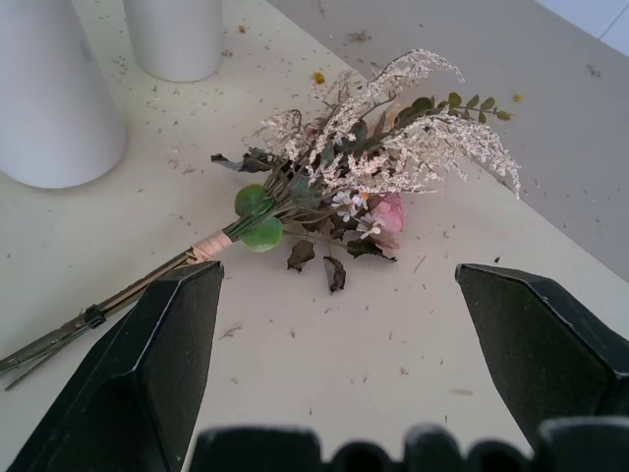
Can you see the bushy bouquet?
Yes.
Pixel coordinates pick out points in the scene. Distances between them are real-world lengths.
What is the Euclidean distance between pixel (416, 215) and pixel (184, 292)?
About 28 cm.
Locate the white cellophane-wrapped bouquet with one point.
No white cellophane-wrapped bouquet visible.
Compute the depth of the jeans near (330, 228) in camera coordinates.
Not in view.
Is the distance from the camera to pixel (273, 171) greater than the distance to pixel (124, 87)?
No.
